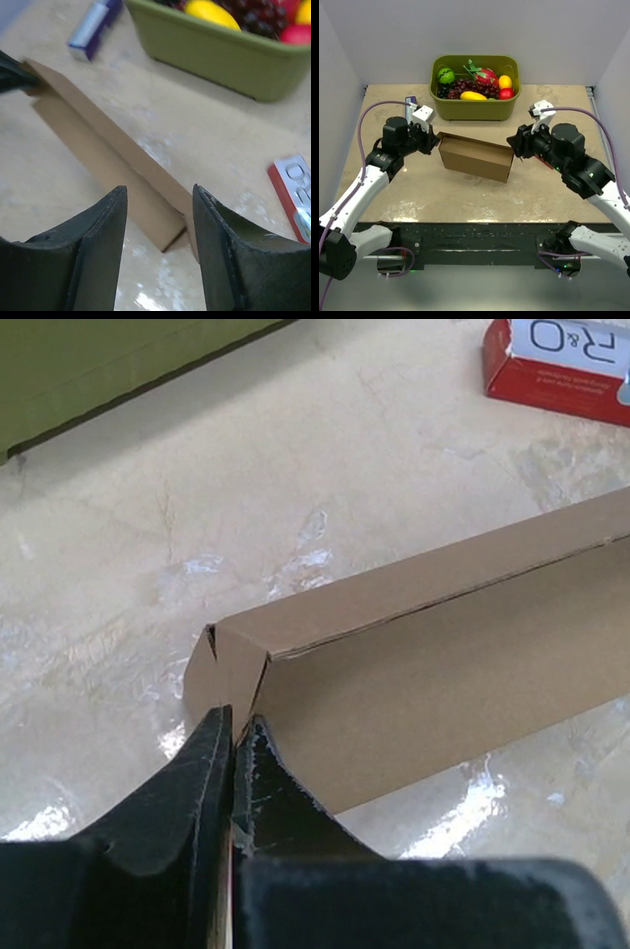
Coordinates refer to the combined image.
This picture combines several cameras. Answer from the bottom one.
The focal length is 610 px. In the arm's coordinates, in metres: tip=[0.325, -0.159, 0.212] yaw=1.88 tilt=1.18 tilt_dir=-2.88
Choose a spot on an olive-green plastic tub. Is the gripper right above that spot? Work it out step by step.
Olive-green plastic tub: at (74, 336)
Going straight down, the gripper lands at: (215, 784)
Gap right in the image ≈ -0.079 m
Gap up in the image ≈ 0.208 m
Image right, in the arm's axes = (cos(yaw), sin(yaw)) = (cos(1.88), sin(1.88)) = (-0.304, 0.953)
Image up, in the arm's axes = (-sin(yaw), cos(yaw)) = (-0.953, -0.304)
Move = gap right × image right + gap up × image up = -0.079 × (-0.304, 0.953) + 0.208 × (-0.953, -0.304) = (-0.174, -0.139) m
Target = tip + move = (0.325, -0.159) + (-0.174, -0.139) = (0.151, -0.298) m
Length of the move = √((-0.174)² + (-0.139)²) = 0.223 m
Lined up (within 0.02 m)? 0.223 ≥ 0.02, so no
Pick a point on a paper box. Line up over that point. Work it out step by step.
Paper box: at (511, 648)
Going straight down, the gripper lands at: (215, 784)
Gap right in the image ≈ 0.087 m
Gap up in the image ≈ 0.028 m
Image right, in the arm's axes = (cos(yaw), sin(yaw)) = (cos(1.88), sin(1.88)) = (-0.304, 0.953)
Image up, in the arm's axes = (-sin(yaw), cos(yaw)) = (-0.953, -0.304)
Move = gap right × image right + gap up × image up = 0.087 × (-0.304, 0.953) + 0.028 × (-0.953, -0.304) = (-0.053, 0.074) m
Target = tip + move = (0.325, -0.159) + (-0.053, 0.074) = (0.272, -0.085) m
Length of the move = √((-0.053)² + 0.074²) = 0.091 m
Lined up already (within 0.02 m)? 0.091 ≥ 0.02, so no
